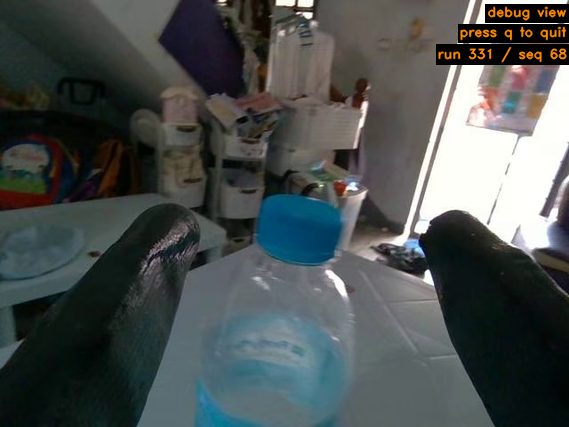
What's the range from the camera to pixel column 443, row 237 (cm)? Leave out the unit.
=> 9.2
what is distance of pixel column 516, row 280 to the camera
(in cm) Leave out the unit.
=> 6.9
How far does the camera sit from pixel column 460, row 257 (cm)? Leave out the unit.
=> 8.4
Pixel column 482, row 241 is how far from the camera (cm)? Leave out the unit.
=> 8.1
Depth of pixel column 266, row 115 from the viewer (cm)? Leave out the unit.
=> 145.8
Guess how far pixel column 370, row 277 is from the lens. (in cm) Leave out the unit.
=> 56.0
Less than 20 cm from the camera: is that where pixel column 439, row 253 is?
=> yes
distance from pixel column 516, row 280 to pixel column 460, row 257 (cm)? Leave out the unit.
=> 1.6
